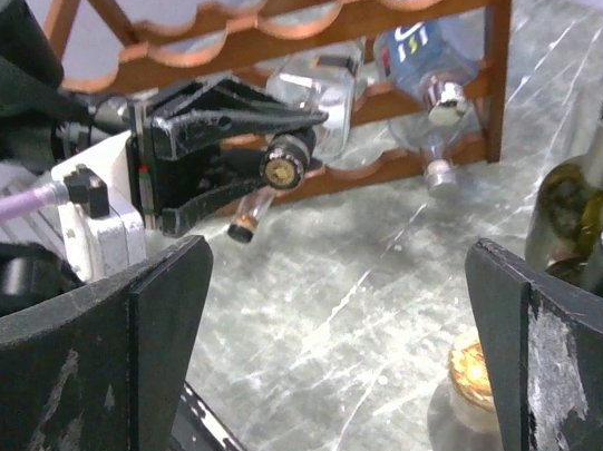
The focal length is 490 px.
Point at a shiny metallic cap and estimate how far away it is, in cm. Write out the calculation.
Pixel: (447, 101)
Endpoints: (447, 81), (447, 125)
Size in pixels = 125 - 81 = 44 px
Real size ≈ 3.7 cm
Depth = focal length · real size / size in pixels = 490 · 3.7 / 44 = 41.2 cm
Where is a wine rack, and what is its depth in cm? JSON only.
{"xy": [260, 40], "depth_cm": 37.4}
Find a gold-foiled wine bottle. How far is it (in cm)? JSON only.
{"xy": [595, 188], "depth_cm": 29.8}
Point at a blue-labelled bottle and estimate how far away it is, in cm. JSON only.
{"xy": [425, 62], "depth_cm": 41.3}
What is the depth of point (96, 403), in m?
0.09
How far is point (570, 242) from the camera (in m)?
0.33
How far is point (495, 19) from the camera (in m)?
0.40
